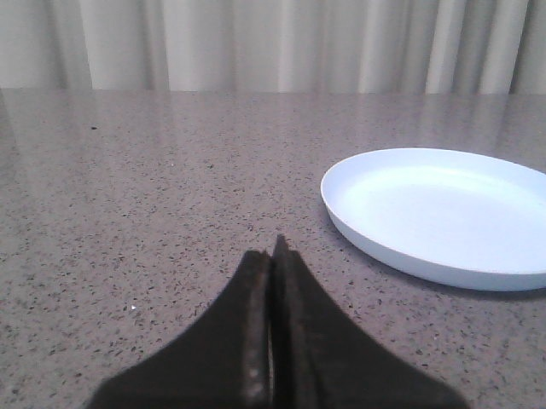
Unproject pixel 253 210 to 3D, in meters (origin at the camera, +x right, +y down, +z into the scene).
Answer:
(-0.015, 0.019, 0.319)

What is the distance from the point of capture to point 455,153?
373 millimetres

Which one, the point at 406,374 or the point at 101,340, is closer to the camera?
the point at 406,374

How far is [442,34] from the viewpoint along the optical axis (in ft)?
2.128

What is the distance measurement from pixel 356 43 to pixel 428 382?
2.196 ft

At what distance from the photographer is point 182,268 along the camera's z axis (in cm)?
25.3

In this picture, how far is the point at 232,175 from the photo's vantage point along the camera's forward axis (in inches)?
14.90

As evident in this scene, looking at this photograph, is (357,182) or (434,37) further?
(434,37)

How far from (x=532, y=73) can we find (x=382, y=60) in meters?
0.249

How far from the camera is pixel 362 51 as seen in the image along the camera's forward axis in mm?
671

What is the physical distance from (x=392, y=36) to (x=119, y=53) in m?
0.435

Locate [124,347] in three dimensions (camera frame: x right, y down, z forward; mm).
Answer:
(-70, 76, 198)

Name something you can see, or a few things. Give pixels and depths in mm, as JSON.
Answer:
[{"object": "plate", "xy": [444, 214], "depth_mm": 315}]

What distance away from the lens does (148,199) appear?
0.336 m

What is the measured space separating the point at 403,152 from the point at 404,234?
114 millimetres

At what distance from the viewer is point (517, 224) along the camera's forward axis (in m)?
0.302

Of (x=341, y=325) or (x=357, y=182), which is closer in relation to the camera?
(x=341, y=325)

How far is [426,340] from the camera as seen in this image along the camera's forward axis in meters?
0.202
